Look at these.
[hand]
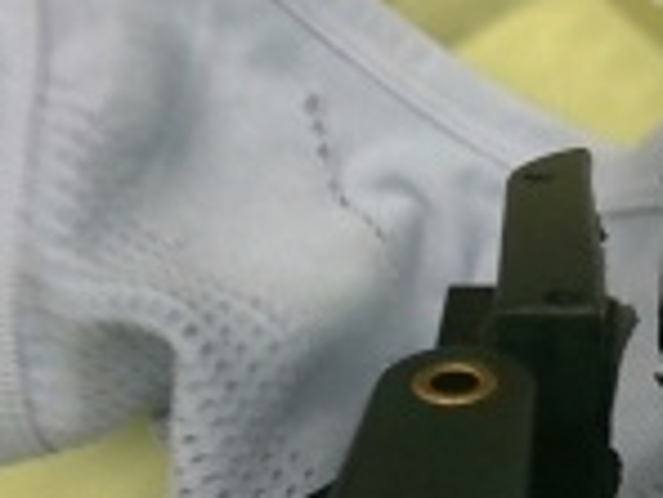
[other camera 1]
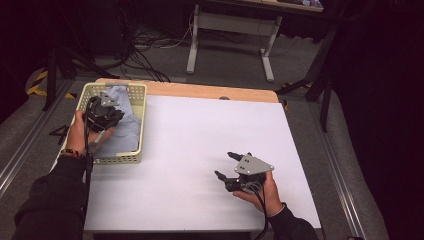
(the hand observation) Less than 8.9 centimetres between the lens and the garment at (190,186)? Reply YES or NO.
NO

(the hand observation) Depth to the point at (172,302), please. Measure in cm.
About 17.3 centimetres.

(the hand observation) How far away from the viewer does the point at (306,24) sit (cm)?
Its depth is about 19.8 centimetres.

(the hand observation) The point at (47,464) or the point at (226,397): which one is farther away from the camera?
The point at (47,464) is further.

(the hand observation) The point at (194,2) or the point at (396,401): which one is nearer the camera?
That's the point at (396,401).

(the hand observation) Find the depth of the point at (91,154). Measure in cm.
The camera is 18.2 centimetres from the point at (91,154).

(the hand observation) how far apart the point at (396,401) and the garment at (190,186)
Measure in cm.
Approximately 11.9 centimetres.

